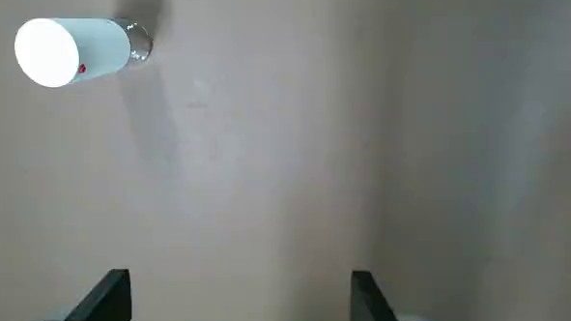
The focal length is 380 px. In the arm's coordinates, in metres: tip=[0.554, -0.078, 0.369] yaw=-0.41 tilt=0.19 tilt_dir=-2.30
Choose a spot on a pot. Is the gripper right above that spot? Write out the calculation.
Pot: pixel (77, 51)
Spot straight below the gripper: (278, 108)
Error right in the image ≈ -0.170 m
Error up in the image ≈ 0.083 m
Image right, in the arm's axes = (cos(yaw), sin(yaw)) = (cos(-0.41), sin(-0.41)) = (0.917, -0.399)
Image up, in the arm's axes = (-sin(yaw), cos(yaw)) = (0.399, 0.917)
Move = error right × image right + error up × image up = -0.170 × (0.917, -0.399) + 0.083 × (0.399, 0.917) = (-0.123, 0.144) m
Goal = tip + move = (0.554, -0.078) + (-0.123, 0.144) = (0.431, 0.066) m
Distance to move = √((-0.123)² + 0.144²) = 0.189 m
Lined up (within 0.02 m)? 0.189 ≥ 0.02, so no
